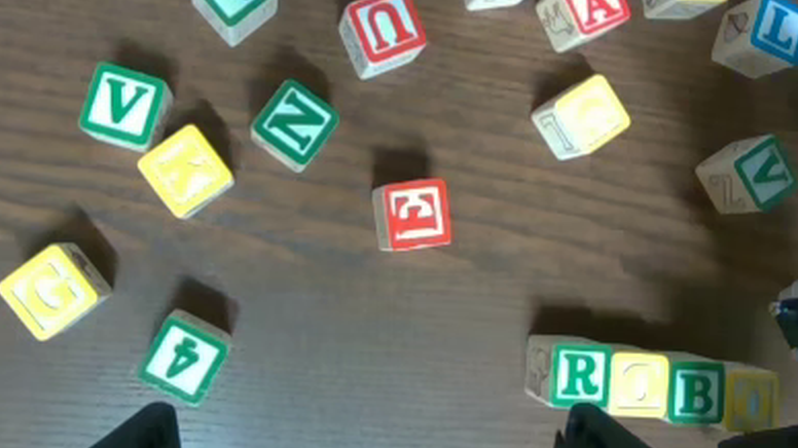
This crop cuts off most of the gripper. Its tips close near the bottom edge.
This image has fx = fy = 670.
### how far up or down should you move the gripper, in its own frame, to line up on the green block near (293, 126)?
The TCP, moving up or down in the gripper's frame to center on the green block near (293, 126), needs to go 2.7 centimeters down.

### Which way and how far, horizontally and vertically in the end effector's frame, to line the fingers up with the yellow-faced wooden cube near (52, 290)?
To center the yellow-faced wooden cube near (52, 290) on the tool axis, the gripper moves 13.0 centimeters left and 8.2 centimeters down.

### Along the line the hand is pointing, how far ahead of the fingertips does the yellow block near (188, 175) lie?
Projected onto the approach axis, the distance from the fingertips to the yellow block near (188, 175) comes to 19.5 centimeters.

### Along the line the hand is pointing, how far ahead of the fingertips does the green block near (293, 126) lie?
Projected onto the approach axis, the distance from the fingertips to the green block near (293, 126) comes to 21.2 centimeters.

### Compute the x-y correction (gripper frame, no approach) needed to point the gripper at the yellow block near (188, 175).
To line the gripper up with the yellow block near (188, 175) in its own frame, it should move 7.7 centimeters left and 4.4 centimeters down.

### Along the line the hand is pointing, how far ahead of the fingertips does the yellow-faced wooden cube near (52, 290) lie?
Projected onto the approach axis, the distance from the fingertips to the yellow-faced wooden cube near (52, 290) comes to 16.3 centimeters.

